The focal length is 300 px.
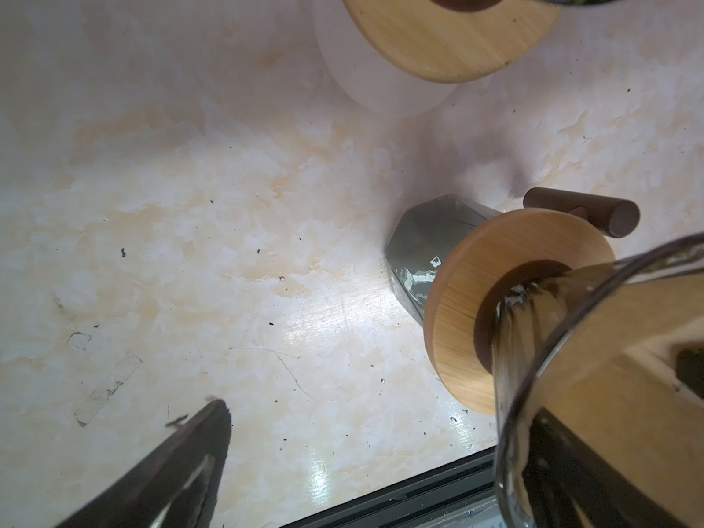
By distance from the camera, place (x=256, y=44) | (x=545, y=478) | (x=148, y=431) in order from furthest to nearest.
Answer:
(x=148, y=431) → (x=256, y=44) → (x=545, y=478)

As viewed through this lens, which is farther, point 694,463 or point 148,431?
point 148,431

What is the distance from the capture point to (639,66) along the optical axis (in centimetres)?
21.3

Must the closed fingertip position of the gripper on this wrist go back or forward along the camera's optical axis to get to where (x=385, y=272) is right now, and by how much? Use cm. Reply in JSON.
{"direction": "forward", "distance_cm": 14.1}

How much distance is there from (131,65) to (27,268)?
0.14 m

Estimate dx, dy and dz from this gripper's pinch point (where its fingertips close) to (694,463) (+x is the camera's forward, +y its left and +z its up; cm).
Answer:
(0.5, -11.8, -2.0)

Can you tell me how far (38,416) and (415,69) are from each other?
32.9cm

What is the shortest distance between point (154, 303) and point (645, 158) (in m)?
0.41

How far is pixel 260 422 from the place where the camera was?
262 millimetres

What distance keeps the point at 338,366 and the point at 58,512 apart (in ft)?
0.81

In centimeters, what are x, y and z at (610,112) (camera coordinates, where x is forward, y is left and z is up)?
(22.2, -20.9, 11.4)

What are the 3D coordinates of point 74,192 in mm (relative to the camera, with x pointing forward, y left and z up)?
(193, 172, 42)

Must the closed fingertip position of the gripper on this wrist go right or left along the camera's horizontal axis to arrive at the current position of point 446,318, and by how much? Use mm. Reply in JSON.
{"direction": "right", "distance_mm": 38}

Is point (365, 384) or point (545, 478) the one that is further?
point (365, 384)

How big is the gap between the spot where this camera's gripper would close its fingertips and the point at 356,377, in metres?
0.17

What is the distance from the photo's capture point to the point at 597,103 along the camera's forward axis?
0.22 meters

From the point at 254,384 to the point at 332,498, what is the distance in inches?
5.76

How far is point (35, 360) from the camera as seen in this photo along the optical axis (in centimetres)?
22.1

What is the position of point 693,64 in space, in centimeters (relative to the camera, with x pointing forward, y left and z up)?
(21.9, -28.1, 15.3)

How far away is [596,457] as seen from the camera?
6.8 centimetres

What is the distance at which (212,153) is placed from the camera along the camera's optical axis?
0.642 feet

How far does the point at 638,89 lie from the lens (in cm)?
21.9

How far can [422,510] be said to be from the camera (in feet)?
1.06

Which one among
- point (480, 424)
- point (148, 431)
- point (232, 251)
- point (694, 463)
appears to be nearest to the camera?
point (694, 463)

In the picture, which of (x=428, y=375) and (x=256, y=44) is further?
(x=428, y=375)

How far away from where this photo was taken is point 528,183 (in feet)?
0.76

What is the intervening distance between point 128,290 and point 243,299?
75 mm
